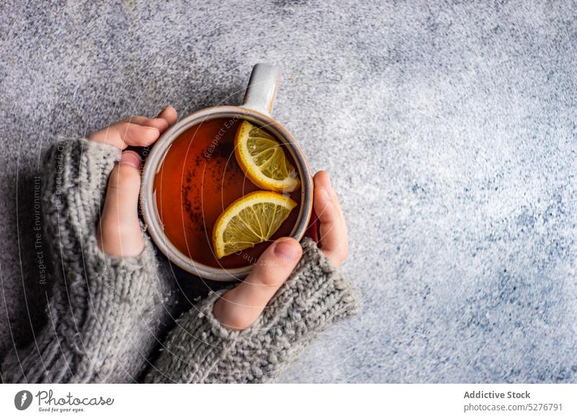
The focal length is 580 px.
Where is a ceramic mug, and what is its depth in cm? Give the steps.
Position in the image: (244, 111)
Opposite edges: (169, 258), (279, 72)
Size in pixels = √((279 − 169)² + (258 − 72)²) = 216 px
Actual size ≈ 12.0 cm
Depth = focal length × actual size / size in pixels = 580 × 12.0 / 216 = 32.2 cm
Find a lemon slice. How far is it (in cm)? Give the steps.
Position in the image: (249, 221)
Opposite edges: (213, 245), (288, 196)
Size in pixels = √((288 − 213)² + (245 − 196)²) = 90 px
Actual size ≈ 5.0 cm
Depth = focal length × actual size / size in pixels = 580 × 5.0 / 90 = 32.2 cm
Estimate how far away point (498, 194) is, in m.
0.369
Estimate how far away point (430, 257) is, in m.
0.369
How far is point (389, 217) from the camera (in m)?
0.368
